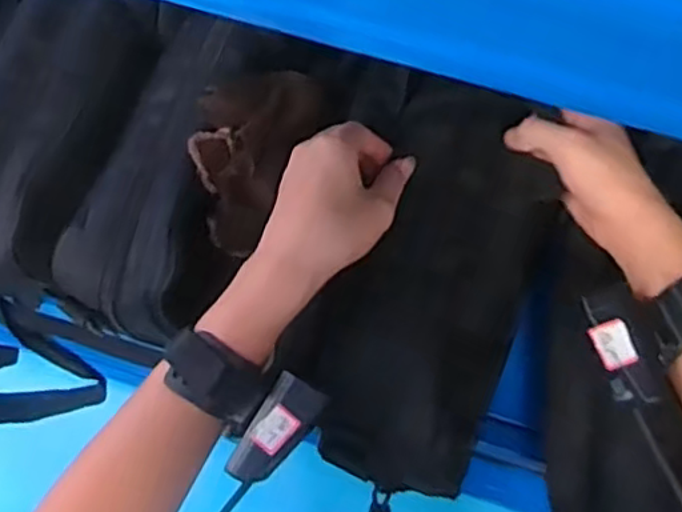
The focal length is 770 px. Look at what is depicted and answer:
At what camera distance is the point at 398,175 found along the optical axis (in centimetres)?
50.8

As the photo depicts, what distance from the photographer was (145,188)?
52.3 centimetres

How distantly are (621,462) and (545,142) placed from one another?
21.6 cm

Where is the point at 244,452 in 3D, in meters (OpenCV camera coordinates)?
(-0.054, 0.111, 0.436)

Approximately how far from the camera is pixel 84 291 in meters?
0.521

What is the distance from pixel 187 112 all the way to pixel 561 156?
251mm

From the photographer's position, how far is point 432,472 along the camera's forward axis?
0.496 meters

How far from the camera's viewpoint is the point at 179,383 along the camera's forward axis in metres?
0.422

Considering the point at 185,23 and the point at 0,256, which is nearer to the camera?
the point at 0,256

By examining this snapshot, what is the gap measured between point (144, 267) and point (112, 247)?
27 mm

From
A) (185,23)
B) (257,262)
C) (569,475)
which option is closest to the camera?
(257,262)

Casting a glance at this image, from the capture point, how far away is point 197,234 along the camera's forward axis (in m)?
0.525

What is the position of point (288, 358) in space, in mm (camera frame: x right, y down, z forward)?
(-34, 66, 504)

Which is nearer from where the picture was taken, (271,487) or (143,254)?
(143,254)

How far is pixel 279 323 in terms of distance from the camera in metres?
0.442

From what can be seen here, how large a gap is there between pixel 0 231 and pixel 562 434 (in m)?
0.399

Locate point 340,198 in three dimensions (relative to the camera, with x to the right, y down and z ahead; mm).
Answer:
(0, -34, 451)

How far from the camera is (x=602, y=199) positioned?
476mm

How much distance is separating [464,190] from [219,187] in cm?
16.5

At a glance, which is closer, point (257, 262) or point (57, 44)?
point (257, 262)

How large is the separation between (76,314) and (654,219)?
1.237ft

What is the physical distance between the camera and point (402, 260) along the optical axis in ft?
1.672

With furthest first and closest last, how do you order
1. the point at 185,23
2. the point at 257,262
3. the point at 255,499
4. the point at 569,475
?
the point at 255,499
the point at 185,23
the point at 569,475
the point at 257,262
